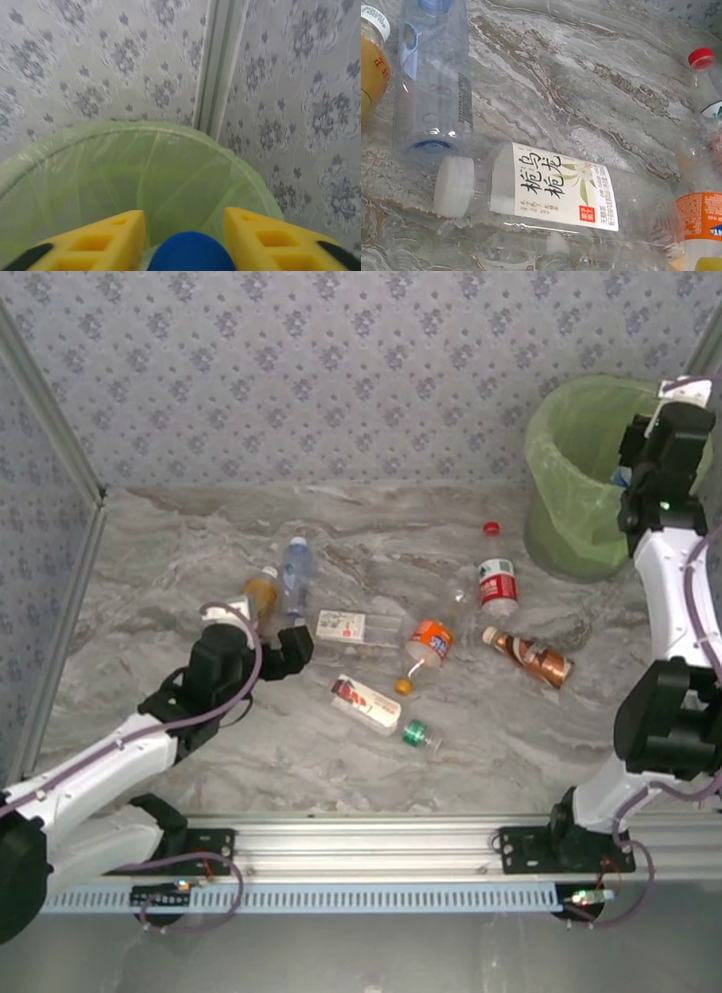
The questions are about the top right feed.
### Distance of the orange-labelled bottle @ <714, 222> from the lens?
~28.1 cm

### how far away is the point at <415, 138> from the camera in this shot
~20.9 cm

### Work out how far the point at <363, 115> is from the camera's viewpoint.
~19.2 cm

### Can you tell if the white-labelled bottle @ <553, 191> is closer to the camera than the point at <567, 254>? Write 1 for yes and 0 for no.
1

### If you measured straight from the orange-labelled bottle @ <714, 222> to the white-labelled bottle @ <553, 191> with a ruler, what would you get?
~14.6 cm

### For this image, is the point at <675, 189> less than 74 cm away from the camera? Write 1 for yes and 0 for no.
1

